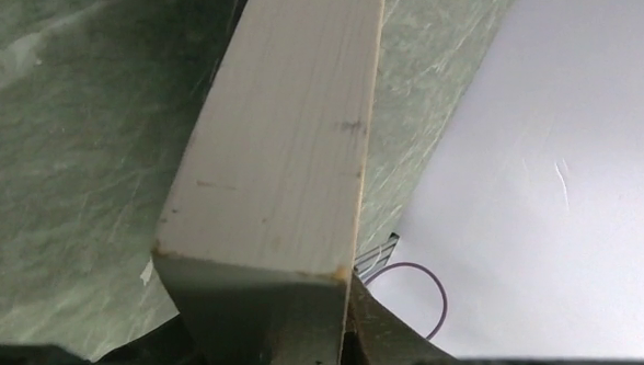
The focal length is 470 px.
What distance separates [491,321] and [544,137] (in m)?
0.343

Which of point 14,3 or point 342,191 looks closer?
point 342,191

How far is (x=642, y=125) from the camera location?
0.727 m

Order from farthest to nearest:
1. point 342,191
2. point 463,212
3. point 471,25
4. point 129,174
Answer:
1. point 463,212
2. point 471,25
3. point 129,174
4. point 342,191

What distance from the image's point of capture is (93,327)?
1.043 feet

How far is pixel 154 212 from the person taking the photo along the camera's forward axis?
31.1 cm

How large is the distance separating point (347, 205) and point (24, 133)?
20.6cm

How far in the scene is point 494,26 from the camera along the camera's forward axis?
0.744 m

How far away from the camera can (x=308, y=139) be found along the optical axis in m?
0.068

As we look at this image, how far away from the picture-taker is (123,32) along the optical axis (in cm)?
22.8

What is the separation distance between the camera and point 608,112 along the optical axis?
747mm

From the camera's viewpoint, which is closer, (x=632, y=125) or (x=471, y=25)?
(x=471, y=25)

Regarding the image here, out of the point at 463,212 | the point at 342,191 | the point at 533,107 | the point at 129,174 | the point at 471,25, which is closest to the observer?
the point at 342,191

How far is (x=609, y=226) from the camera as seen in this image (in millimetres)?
756

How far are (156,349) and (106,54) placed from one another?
0.191 m

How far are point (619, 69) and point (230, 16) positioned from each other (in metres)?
0.691

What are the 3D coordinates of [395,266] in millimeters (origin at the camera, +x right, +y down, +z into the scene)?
(150, 172, 956)

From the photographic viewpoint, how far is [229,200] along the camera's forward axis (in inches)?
2.39

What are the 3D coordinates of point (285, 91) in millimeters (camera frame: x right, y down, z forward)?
(-6, -14, 74)

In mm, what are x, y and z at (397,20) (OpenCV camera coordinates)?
(71, -153, 456)

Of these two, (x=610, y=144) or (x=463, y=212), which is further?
(x=463, y=212)

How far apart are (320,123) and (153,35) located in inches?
8.04

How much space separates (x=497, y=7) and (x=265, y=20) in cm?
70.8
